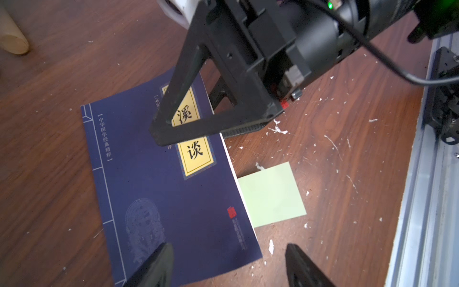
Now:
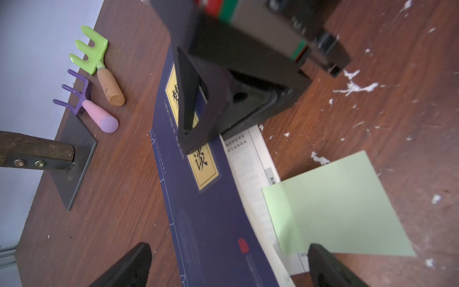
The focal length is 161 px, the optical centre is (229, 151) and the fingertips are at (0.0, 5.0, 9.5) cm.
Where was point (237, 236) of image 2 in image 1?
[226, 206]
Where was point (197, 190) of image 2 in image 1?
[181, 176]
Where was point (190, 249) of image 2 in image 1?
[146, 242]
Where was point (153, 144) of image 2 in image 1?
[85, 123]
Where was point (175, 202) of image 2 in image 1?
[123, 193]
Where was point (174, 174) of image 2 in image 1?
[133, 162]
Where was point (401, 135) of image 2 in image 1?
[296, 160]
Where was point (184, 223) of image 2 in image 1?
[143, 214]
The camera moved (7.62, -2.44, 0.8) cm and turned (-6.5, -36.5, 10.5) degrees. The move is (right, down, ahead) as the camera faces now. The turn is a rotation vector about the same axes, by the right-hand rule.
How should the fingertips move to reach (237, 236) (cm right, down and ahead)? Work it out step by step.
Match in image 1: (226, 206)
Lens distortion: small
Corrected for the turn = (226, 206) rotated by (6.5, 36.5, -10.5) degrees = (353, 185)
Disparity in x = 353 - 237 = 116 px
Pixels from centre = 353 - 229 = 124 px
Depth = (focal length * move right - pixels from centre * move ahead) / disparity = (161 * 7.62 - 124 * 0.8) / 116 = (1226.82 - 99.2) / 116 = 1127.62 / 116 = 9.7 cm
Right of the camera ~ 0.5 cm
Down from the camera ~ 4.8 cm
Offset = (right, down, depth) - fingertips = (0.5, 4.8, 9.7) - (0.0, 5.0, 9.5) = (0.5, -0.2, 0.2) cm
Between the fingers? yes
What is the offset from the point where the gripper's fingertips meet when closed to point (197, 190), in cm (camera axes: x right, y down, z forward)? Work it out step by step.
Match in image 1: (181, 176)
Lens distortion: small
Corrected for the turn = (181, 176) rotated by (6.5, 36.5, -10.5) degrees = (291, 156)
Disparity in x = 291 - 197 = 94 px
Pixels from centre = 291 - 229 = 62 px
Depth = (focal length * move right - pixels from centre * move ahead) / disparity = (161 * 7.62 - 62 * 0.8) / 94 = (1226.82 - 49.6) / 94 = 1177.22 / 94 = 12.5 cm
Right of the camera ~ -2.5 cm
Down from the camera ~ 2.9 cm
Offset = (right, down, depth) - fingertips = (-2.5, 2.9, 12.5) - (0.0, 5.0, 9.5) = (-2.5, -2.1, 3.0) cm
Between the fingers? no
